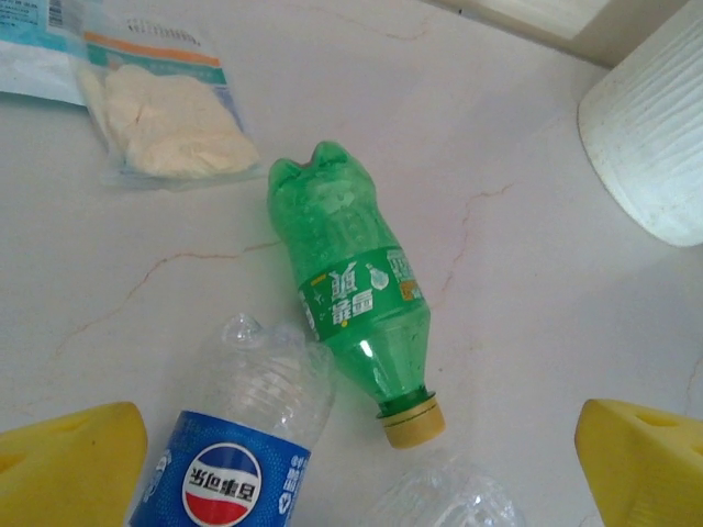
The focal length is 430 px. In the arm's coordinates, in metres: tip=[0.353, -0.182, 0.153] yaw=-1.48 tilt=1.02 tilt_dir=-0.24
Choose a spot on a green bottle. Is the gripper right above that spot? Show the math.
Green bottle: at (352, 296)
Going straight down, the gripper lands at: (260, 450)
Gap right in the image: about 0.037 m
Gap up in the image: about 0.067 m
Image right, in the arm's axes = (cos(yaw), sin(yaw)) = (cos(-1.48), sin(-1.48)) = (0.091, -0.996)
Image up, in the arm's axes = (-sin(yaw), cos(yaw)) = (0.996, 0.091)
Move = gap right * image right + gap up * image up = 0.037 * (0.091, -0.996) + 0.067 * (0.996, 0.091) = (0.070, -0.031) m
New position = tip + move = (0.353, -0.182) + (0.070, -0.031) = (0.423, -0.213) m
Length of the move = sqrt(0.070^2 + (-0.031)^2) = 0.077 m
Lined up (within 0.02 m)? 0.077 >= 0.02, so no
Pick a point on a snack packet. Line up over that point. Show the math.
Snack packet: at (165, 121)
Going straight down, the gripper lands at: (260, 450)
Gap right in the image: about -0.060 m
Gap up in the image: about 0.170 m
Image right, in the arm's axes = (cos(yaw), sin(yaw)) = (cos(-1.48), sin(-1.48)) = (0.091, -0.996)
Image up, in the arm's axes = (-sin(yaw), cos(yaw)) = (0.996, 0.091)
Move = gap right * image right + gap up * image up = -0.060 * (0.091, -0.996) + 0.170 * (0.996, 0.091) = (0.164, 0.075) m
New position = tip + move = (0.353, -0.182) + (0.164, 0.075) = (0.517, -0.107) m
Length of the move = sqrt(0.164^2 + 0.075^2) = 0.180 m
Lined up before the move (within 0.02 m)? 0.180 >= 0.02, so no
